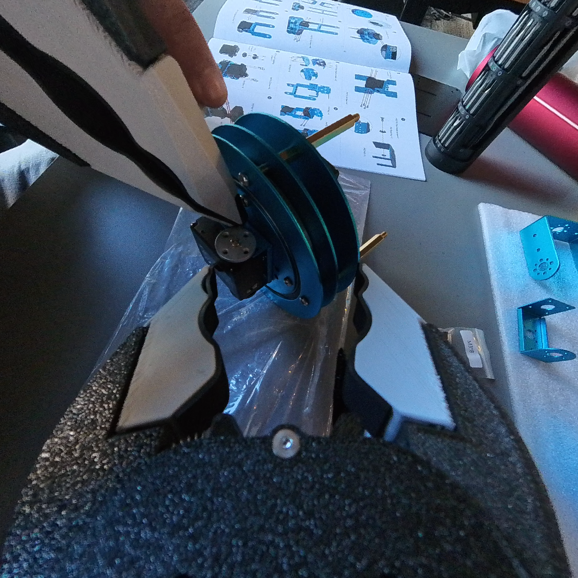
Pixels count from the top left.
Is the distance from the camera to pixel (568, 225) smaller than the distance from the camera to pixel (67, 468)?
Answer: nope
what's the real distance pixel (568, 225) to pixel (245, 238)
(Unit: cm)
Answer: 32 centimetres
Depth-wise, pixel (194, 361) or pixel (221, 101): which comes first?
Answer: pixel (194, 361)
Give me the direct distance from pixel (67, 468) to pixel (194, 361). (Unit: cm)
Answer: 3 centimetres
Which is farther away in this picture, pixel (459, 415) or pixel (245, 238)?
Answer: pixel (245, 238)
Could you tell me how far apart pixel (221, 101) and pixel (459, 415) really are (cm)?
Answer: 14 centimetres
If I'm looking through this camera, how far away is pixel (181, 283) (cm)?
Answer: 20 centimetres
